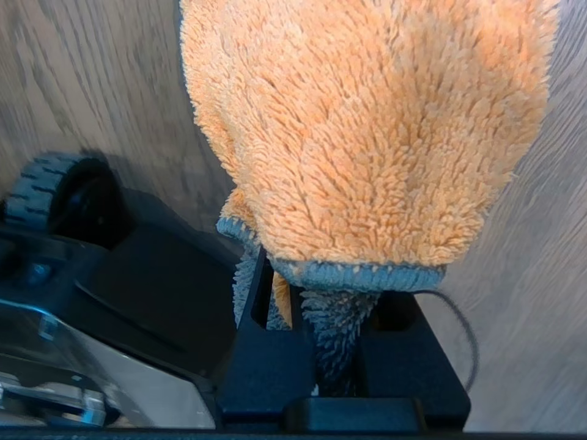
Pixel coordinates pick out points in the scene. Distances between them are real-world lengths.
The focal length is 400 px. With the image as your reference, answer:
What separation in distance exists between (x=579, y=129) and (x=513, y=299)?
0.24 m

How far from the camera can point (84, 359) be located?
0.32 m

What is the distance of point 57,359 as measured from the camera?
1.084ft

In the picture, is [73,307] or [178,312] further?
[178,312]

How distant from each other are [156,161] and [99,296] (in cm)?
21.1

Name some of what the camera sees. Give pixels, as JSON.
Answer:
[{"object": "orange cloth", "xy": [365, 135]}]

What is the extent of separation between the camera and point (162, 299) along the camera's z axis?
0.37m

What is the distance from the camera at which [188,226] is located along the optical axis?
540 mm

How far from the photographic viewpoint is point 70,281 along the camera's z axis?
0.32 meters

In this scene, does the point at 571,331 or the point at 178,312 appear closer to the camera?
the point at 178,312

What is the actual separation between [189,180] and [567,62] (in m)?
0.40

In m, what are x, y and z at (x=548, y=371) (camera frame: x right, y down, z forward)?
(0.383, 0.228, 0.591)

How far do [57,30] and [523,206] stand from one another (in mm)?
521

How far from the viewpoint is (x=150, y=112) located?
1.453ft

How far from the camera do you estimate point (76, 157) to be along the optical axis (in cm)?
44.3

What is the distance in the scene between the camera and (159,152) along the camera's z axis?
1.557 feet

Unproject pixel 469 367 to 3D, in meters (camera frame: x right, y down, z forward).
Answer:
(0.275, 0.231, 0.616)

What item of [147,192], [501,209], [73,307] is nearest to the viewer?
[73,307]
